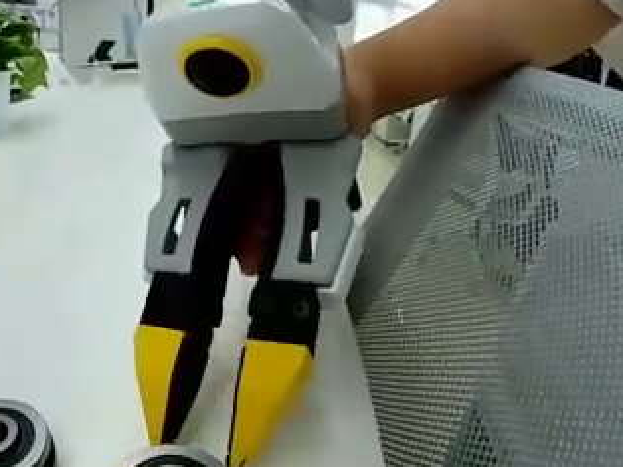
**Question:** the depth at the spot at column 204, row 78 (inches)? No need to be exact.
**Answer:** That's 5 inches.

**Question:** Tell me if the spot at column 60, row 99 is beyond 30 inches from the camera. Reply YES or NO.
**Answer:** YES

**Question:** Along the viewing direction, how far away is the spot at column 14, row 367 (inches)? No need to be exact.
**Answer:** Somewhere near 6 inches.

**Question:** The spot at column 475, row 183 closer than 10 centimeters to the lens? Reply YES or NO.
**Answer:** NO

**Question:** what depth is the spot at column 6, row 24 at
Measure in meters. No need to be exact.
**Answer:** Looks like 0.57 meters.

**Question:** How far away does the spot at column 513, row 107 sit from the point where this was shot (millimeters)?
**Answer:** Around 245 millimeters.

